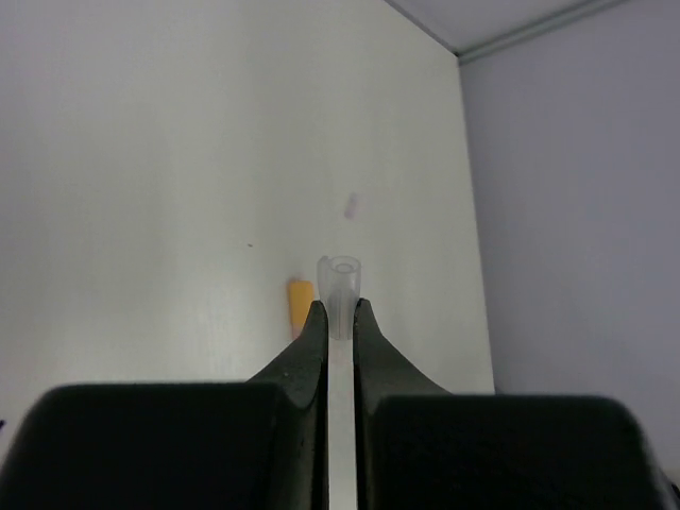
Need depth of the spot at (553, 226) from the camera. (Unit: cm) approximately 78.9 centimetres
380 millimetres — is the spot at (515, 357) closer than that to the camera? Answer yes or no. no
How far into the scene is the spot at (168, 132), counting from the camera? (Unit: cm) approximately 32.6 centimetres
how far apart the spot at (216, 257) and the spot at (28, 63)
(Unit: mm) approximately 177 millimetres
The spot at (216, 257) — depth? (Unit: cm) approximately 35.0 centimetres
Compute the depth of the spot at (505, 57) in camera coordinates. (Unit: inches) approximately 32.3 inches
